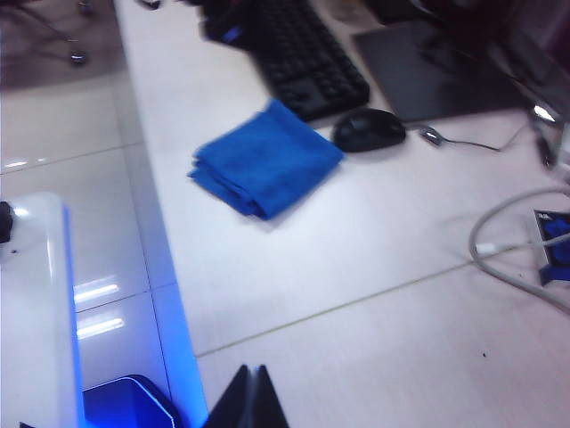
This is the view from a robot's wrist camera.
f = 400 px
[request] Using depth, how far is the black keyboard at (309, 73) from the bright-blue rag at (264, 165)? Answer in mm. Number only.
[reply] 182
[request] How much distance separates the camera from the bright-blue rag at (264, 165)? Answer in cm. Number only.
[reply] 55
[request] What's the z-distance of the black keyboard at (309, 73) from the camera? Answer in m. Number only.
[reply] 0.63
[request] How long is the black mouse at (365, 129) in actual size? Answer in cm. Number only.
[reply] 10
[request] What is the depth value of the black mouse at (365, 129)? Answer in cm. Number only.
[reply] 57
